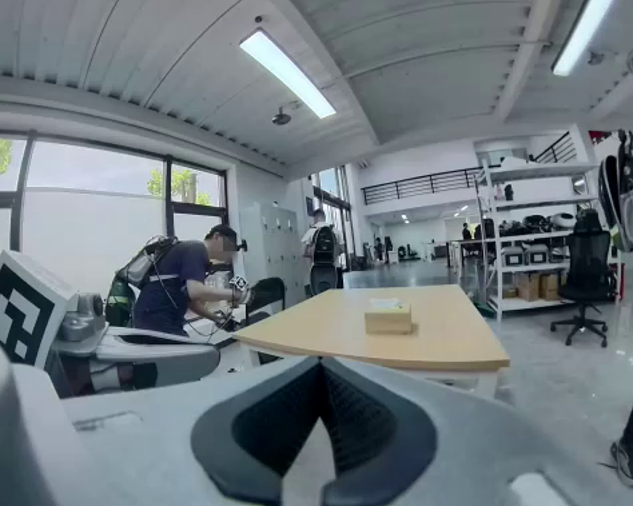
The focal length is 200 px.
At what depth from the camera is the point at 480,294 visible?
2.38 meters

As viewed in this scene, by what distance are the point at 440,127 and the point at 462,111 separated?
402 millimetres

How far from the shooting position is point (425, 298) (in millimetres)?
1025

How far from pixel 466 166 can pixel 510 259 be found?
134.57 inches

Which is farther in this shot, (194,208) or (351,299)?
(194,208)

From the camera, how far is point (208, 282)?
2.64 metres

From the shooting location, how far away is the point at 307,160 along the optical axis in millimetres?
3400

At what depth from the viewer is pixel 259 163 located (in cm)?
304.2

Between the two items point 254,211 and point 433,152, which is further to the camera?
point 433,152

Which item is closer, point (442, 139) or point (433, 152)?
point (442, 139)

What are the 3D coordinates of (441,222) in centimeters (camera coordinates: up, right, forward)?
(83.5, 332.6, 482.5)

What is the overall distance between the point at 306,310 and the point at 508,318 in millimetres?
2585

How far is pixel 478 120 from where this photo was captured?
2116 millimetres

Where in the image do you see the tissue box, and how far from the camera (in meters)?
[389, 317], 0.642 meters

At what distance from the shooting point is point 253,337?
2.520 ft

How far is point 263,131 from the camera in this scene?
2.49 m

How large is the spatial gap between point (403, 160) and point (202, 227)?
4.87 meters

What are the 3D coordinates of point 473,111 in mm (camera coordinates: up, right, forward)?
(2003, 2170, 2035)
